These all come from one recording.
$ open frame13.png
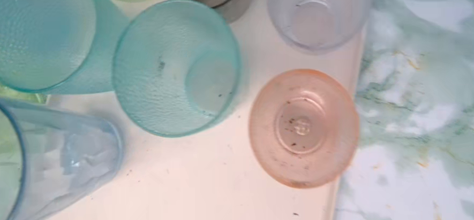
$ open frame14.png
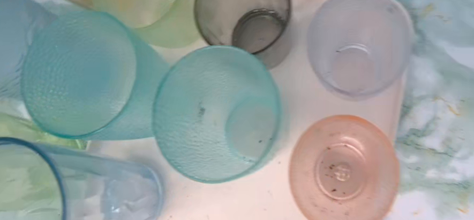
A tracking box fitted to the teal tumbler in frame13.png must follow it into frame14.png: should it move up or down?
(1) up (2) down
2

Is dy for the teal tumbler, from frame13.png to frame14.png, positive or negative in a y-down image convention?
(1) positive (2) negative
1

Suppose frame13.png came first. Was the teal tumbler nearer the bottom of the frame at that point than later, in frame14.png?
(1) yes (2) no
2

